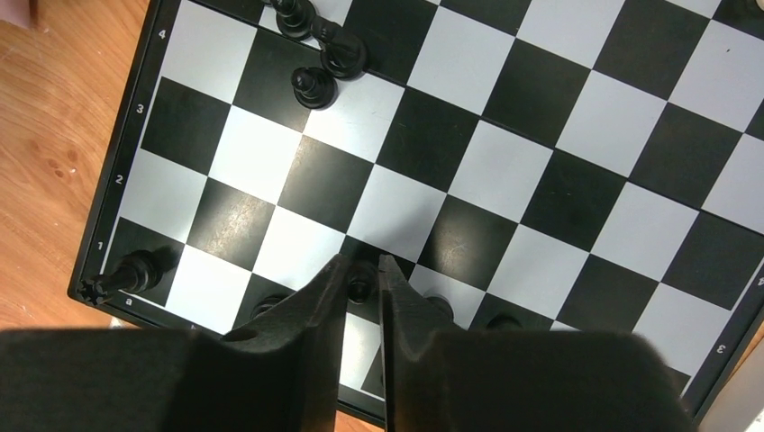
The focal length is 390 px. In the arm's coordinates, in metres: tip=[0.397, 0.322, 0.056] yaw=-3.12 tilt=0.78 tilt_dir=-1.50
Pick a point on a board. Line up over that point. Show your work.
Board: pixel (532, 157)
Where the gripper would land: (366, 257)
Error right in the picture ≈ 0.067 m
Error up in the picture ≈ 0.041 m
Picture right, in the arm's axes = (cos(yaw), sin(yaw)) = (cos(-3.12), sin(-3.12)) = (-1.000, -0.022)
Picture up, in the arm's axes = (-sin(yaw), cos(yaw)) = (0.022, -1.000)
Move = error right * picture right + error up * picture up = 0.067 * (-1.000, -0.022) + 0.041 * (0.022, -1.000) = (-0.066, -0.042) m
New position = tip + move = (0.397, 0.322) + (-0.066, -0.042) = (0.331, 0.280) m
Length of the move = sqrt((-0.066)^2 + (-0.042)^2) = 0.078 m
Lined up before the move (within 0.02 m)? 0.078 >= 0.02, so no
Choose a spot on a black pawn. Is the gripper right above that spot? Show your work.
Black pawn: pixel (313, 85)
Where the gripper would land: (366, 257)
Error right in the picture ≈ -0.017 m
Error up in the picture ≈ 0.066 m
Picture right, in the arm's axes = (cos(yaw), sin(yaw)) = (cos(-3.12), sin(-3.12)) = (-1.000, -0.022)
Picture up, in the arm's axes = (-sin(yaw), cos(yaw)) = (0.022, -1.000)
Move = error right * picture right + error up * picture up = -0.017 * (-1.000, -0.022) + 0.066 * (0.022, -1.000) = (0.018, -0.066) m
New position = tip + move = (0.397, 0.322) + (0.018, -0.066) = (0.415, 0.256) m
Length of the move = sqrt(0.018^2 + (-0.066)^2) = 0.068 m
Lined up (within 0.02 m)? 0.068 >= 0.02, so no
